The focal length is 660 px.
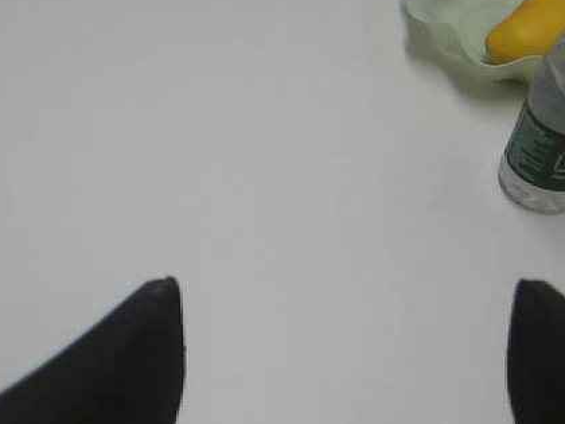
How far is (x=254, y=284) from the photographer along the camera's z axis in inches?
15.87

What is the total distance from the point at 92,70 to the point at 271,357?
272mm

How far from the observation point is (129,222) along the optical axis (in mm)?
428

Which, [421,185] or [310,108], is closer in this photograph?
[421,185]

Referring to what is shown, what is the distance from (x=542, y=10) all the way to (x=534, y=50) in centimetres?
4.0

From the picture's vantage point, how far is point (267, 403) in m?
0.361

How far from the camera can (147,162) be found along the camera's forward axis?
1.505ft

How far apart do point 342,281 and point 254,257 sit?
2.20 inches

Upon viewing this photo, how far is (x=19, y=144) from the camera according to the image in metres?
0.465

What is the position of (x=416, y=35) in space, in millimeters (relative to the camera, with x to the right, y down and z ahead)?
(116, -152, 555)

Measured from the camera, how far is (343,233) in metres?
0.427

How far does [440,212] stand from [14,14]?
38.2 centimetres

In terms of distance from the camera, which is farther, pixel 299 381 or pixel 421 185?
pixel 421 185

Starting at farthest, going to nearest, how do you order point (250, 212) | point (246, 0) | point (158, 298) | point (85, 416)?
1. point (246, 0)
2. point (250, 212)
3. point (158, 298)
4. point (85, 416)

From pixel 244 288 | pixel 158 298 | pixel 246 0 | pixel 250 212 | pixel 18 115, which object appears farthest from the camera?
pixel 246 0

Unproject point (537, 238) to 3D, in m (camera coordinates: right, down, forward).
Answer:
(0.168, 0.018, 0.429)

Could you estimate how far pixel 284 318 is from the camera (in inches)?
15.37

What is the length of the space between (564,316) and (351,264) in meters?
0.314

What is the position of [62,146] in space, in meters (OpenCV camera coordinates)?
(-0.150, -0.046, 0.466)

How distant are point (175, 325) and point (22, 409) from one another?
0.038 m

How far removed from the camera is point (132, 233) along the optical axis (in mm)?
423

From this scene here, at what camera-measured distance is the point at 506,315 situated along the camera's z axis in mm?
395

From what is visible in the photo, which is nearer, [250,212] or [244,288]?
[244,288]
